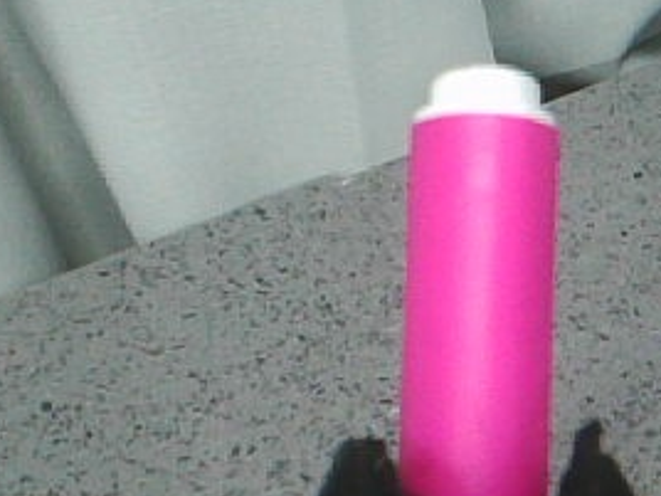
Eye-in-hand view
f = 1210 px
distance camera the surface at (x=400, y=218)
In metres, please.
0.362 metres
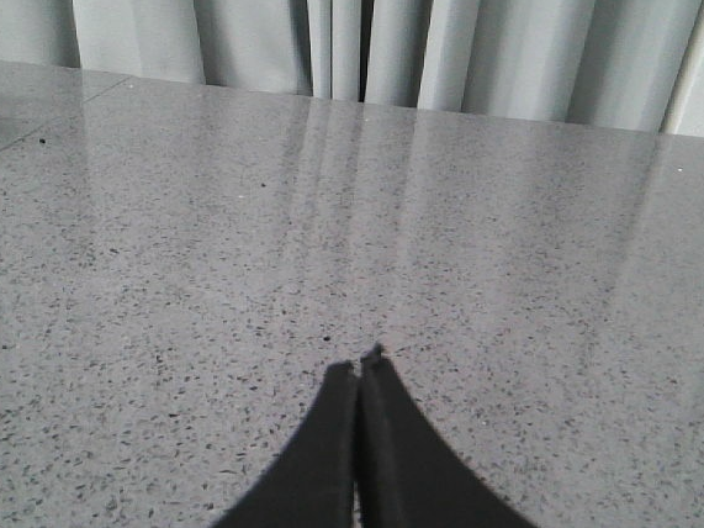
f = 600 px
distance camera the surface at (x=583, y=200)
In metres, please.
0.443 metres
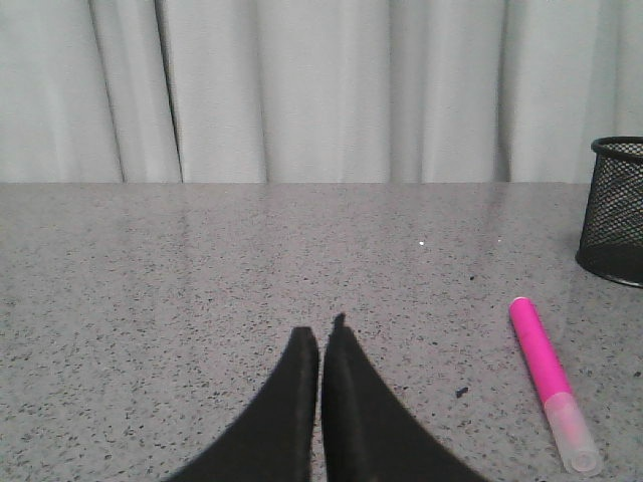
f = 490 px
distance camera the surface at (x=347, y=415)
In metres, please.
0.077 metres
